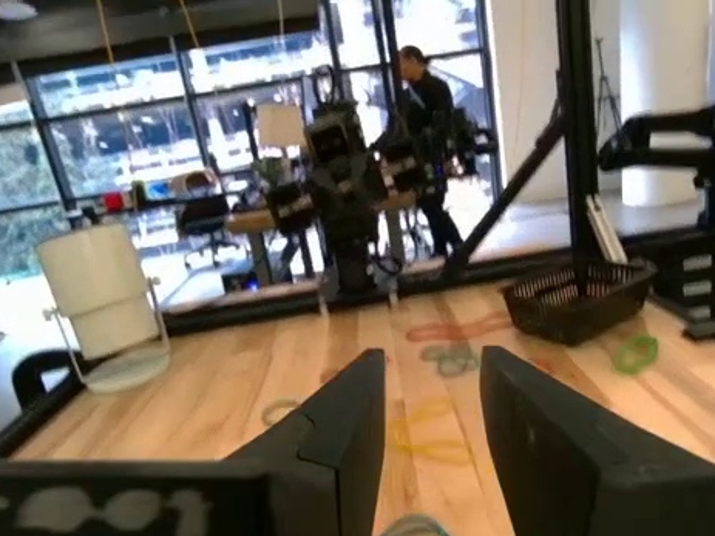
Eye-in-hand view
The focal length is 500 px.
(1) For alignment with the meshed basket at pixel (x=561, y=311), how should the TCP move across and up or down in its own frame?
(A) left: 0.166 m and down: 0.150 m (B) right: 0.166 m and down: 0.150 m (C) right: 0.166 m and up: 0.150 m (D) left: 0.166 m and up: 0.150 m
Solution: B
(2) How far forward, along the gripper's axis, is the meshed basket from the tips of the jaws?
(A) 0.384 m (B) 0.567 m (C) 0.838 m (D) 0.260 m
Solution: A
